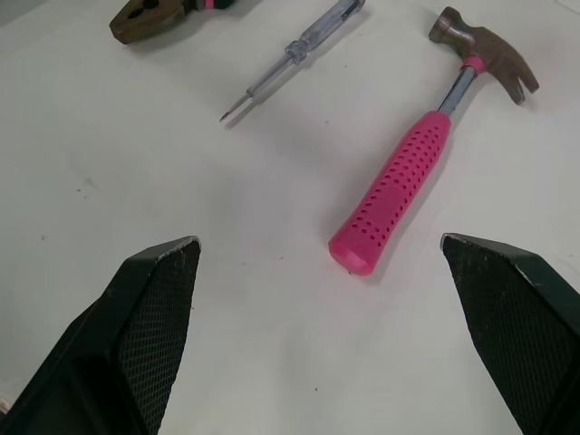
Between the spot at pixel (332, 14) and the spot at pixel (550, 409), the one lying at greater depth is the spot at pixel (332, 14).
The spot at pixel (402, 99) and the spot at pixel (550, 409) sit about 188 mm from each other.
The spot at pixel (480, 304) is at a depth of 83 mm.
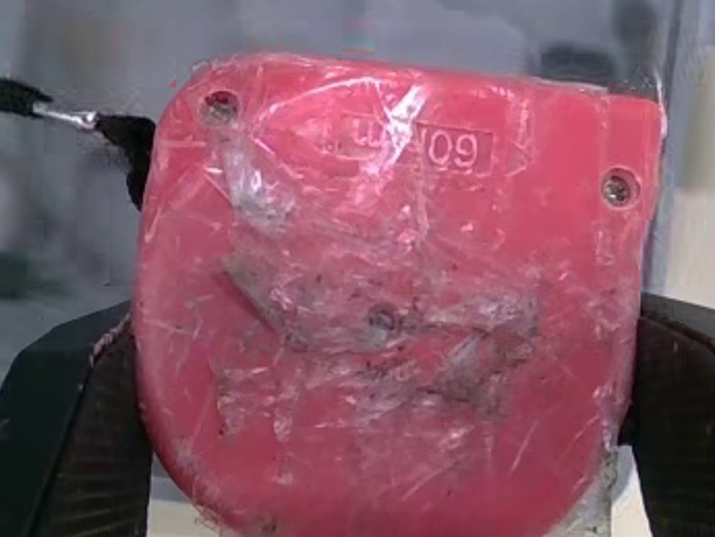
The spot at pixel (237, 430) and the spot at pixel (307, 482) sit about 9 mm from each other.
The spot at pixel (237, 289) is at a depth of 85 mm.
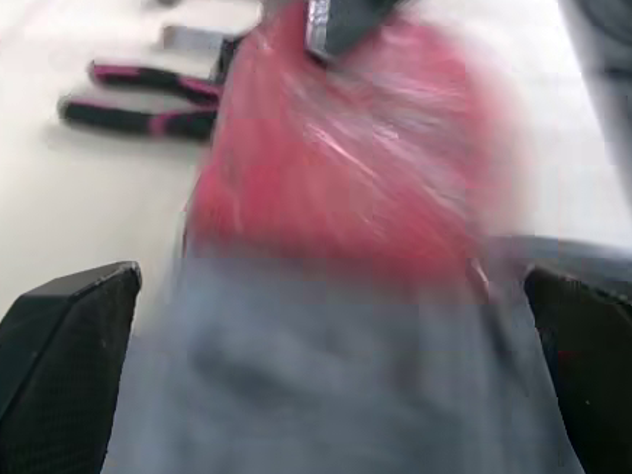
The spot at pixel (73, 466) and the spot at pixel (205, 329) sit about 156 mm from each other.
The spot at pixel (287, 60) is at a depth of 118 mm.
